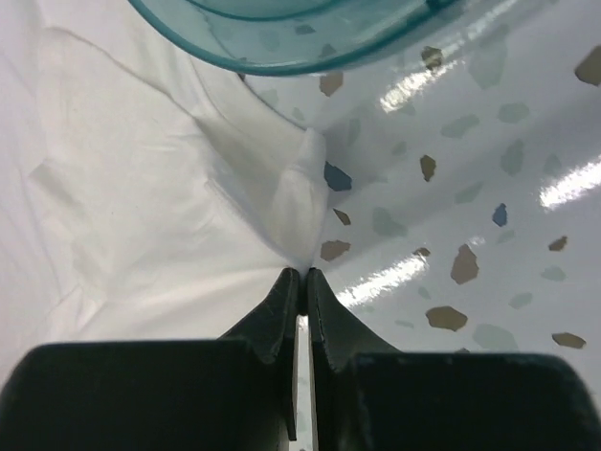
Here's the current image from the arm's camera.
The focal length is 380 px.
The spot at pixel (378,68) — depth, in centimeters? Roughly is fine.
18

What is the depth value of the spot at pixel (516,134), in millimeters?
162

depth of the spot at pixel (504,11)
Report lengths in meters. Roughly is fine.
0.15

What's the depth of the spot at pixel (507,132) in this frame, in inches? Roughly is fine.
6

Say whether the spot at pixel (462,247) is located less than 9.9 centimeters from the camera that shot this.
no

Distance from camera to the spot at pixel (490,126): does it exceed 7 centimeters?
yes

